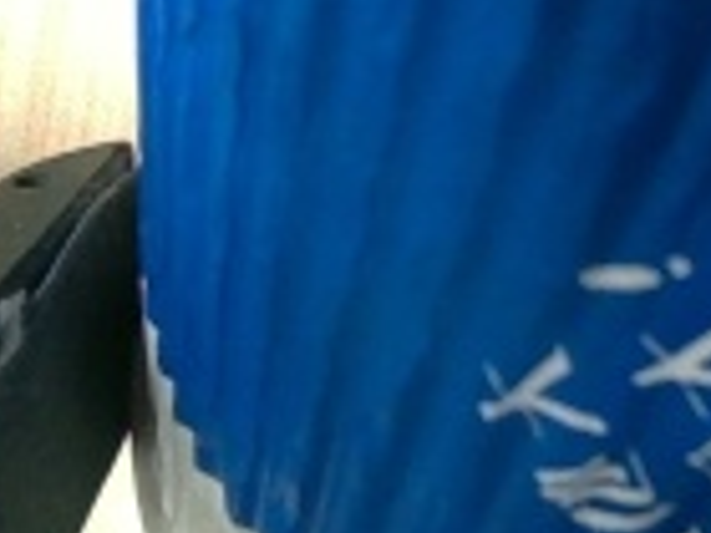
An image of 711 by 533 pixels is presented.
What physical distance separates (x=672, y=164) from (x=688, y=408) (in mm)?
14

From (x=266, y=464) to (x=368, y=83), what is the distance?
0.03 metres

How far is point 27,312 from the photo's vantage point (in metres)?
0.08

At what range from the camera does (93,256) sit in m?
0.09

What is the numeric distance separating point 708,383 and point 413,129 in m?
0.02

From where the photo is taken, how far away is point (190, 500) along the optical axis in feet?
0.27

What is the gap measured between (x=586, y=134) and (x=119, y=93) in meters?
0.15

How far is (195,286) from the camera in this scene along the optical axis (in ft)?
0.22

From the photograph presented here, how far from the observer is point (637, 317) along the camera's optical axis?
5.3 centimetres

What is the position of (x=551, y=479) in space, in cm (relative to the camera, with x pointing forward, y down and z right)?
(6.0, 1.1, 1.1)

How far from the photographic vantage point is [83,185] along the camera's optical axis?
0.09 m

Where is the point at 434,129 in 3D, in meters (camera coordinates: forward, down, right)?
(0.049, -0.006, 0.004)

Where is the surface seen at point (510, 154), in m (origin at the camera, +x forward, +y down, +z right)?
(0.049, -0.005, 0.007)

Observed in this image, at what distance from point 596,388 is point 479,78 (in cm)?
1.8

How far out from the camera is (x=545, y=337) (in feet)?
0.18

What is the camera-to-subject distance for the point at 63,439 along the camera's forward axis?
8.5 cm

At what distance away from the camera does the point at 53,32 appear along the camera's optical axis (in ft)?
0.60
